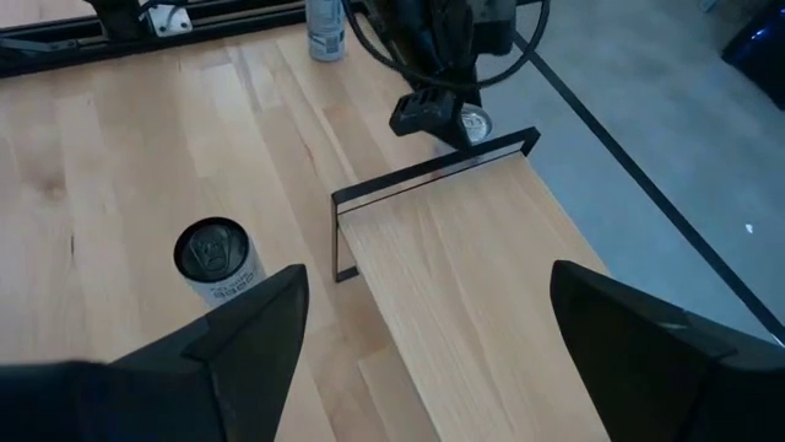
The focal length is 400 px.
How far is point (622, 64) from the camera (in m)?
2.000
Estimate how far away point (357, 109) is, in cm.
58.3
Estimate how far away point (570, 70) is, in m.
1.926
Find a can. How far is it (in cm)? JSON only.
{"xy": [216, 258], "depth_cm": 29.5}
